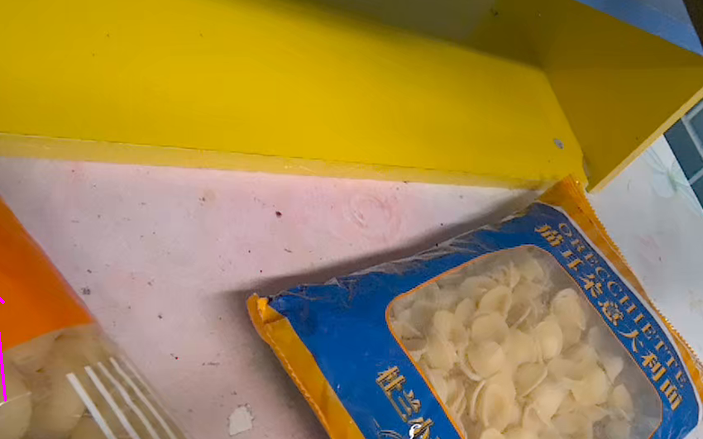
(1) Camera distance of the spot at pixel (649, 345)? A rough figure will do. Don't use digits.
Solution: twenty-nine centimetres
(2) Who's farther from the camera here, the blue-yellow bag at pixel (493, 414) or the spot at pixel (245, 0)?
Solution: the spot at pixel (245, 0)
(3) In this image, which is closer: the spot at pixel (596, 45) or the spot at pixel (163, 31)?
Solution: the spot at pixel (163, 31)
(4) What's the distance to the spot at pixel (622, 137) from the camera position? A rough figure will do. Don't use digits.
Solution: forty-three centimetres
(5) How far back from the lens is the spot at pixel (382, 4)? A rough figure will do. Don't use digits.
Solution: forty-three centimetres
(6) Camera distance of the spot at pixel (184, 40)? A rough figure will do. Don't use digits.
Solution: thirty-two centimetres
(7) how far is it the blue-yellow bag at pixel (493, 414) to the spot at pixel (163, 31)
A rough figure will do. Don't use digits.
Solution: twenty-four centimetres
